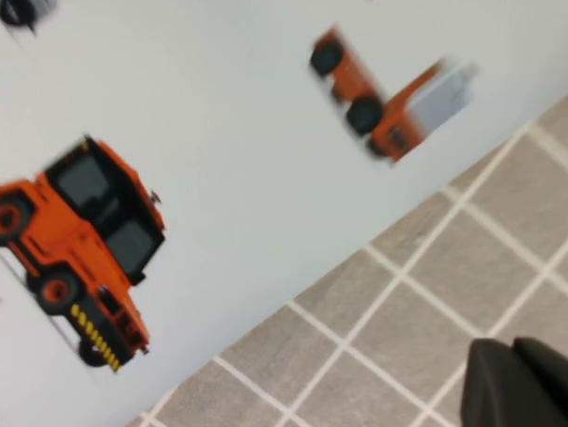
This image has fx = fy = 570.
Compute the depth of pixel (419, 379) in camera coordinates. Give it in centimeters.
24.9cm.

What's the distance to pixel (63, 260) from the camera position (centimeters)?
23.5cm.

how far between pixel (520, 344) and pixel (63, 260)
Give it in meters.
0.184m.

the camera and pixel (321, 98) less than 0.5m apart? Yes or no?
Yes.

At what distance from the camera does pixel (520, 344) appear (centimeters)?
11.2cm.

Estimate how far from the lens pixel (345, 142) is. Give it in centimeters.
23.2cm.

